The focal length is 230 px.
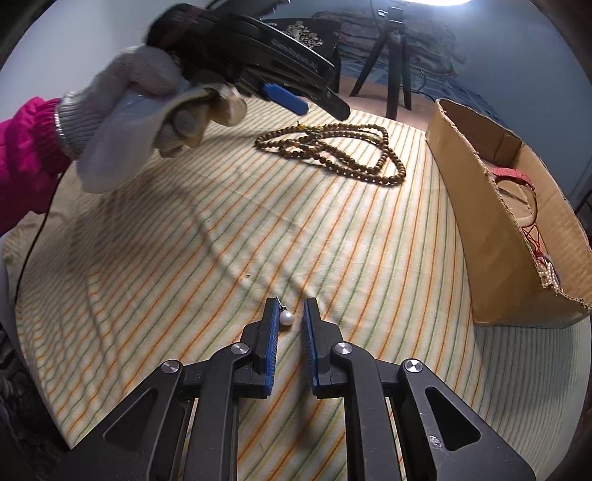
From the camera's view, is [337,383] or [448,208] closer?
[337,383]

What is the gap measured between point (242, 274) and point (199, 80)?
13.9 cm

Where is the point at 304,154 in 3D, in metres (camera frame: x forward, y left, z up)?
(0.199, -0.012, 0.084)

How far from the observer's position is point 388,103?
0.884 feet

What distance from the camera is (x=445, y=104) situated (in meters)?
0.19

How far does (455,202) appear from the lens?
6.21 inches

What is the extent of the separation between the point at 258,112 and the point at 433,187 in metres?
0.24

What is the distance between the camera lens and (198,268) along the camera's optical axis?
137 millimetres

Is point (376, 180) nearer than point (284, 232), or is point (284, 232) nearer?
point (284, 232)

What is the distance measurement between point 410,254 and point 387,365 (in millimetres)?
92

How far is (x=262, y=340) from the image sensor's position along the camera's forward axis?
83mm

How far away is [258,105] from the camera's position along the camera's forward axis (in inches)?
11.40

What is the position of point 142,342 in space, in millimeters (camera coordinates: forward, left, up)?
(107, 90, -58)

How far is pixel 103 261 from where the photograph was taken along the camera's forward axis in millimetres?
141

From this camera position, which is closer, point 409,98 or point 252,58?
point 252,58

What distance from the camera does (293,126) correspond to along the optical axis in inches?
9.18

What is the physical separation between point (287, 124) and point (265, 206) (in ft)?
0.47
